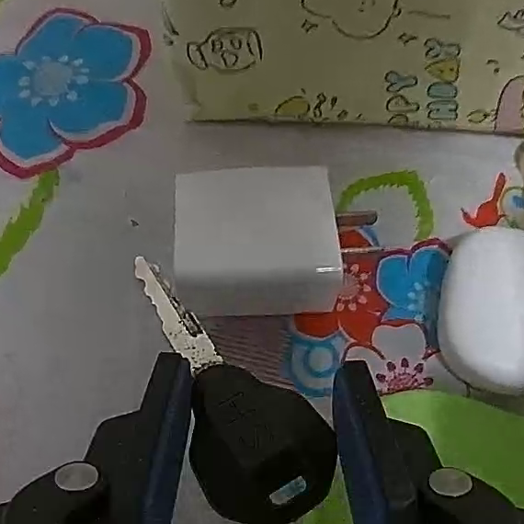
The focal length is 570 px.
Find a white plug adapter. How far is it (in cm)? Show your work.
Location: (252, 239)
Edge pixels: (173, 248), (337, 237)
Size in pixels = √((337 - 173)² + (248 - 237)²) = 164 px
True size ≈ 4.5 cm
Distance = focal length × true size / size in pixels = 570 × 4.5 / 164 = 15.6 cm
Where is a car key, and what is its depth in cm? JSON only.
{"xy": [257, 453], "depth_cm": 10.2}
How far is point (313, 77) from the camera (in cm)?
18.2
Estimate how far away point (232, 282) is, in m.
0.149
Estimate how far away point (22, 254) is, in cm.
17.4
